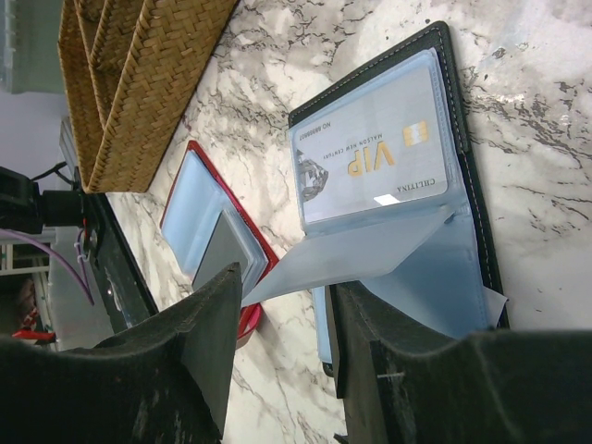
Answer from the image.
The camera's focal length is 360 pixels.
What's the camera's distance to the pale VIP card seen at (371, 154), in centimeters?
17.1 cm
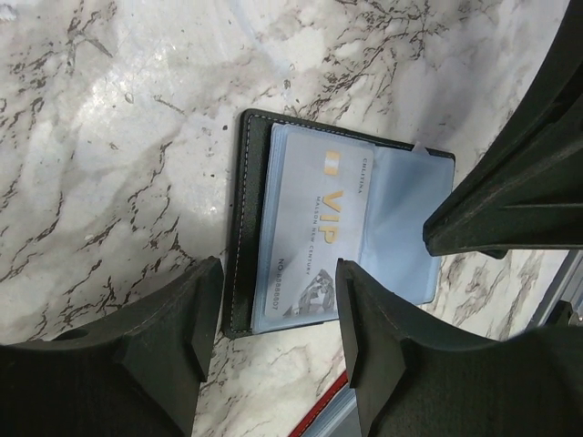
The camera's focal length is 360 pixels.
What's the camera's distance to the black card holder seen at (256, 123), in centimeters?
15.3 cm
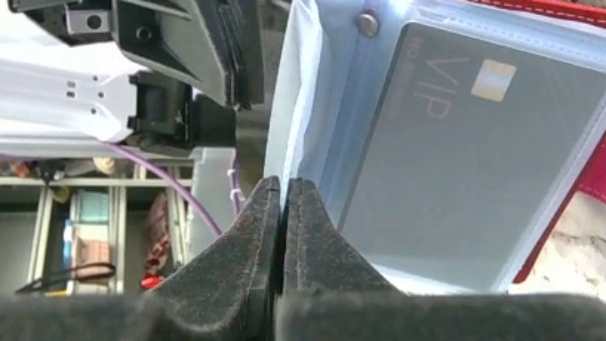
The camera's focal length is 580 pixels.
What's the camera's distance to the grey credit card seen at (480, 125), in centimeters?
14.9 cm
